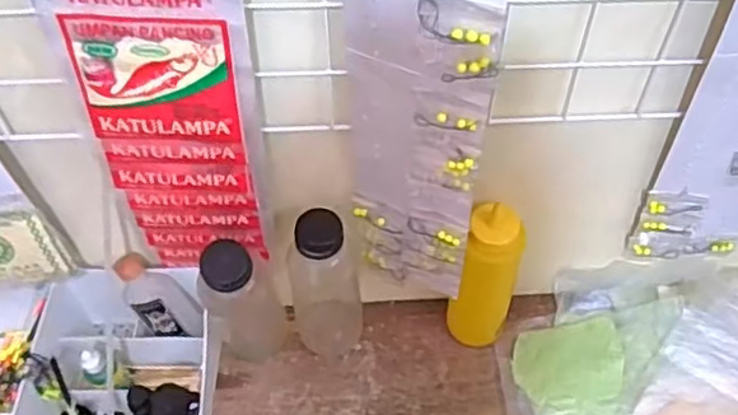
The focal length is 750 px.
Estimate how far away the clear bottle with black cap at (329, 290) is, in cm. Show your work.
Edges: (317, 207), (331, 356)
True size ≈ 14.0 cm
Size in the image = sqrt((331 - 317)^2 + (356 - 207)^2) = 150 px
Distance from the camera = focal length * true size / size in the image = 750 * 14.0 / 150 = 70.0 cm
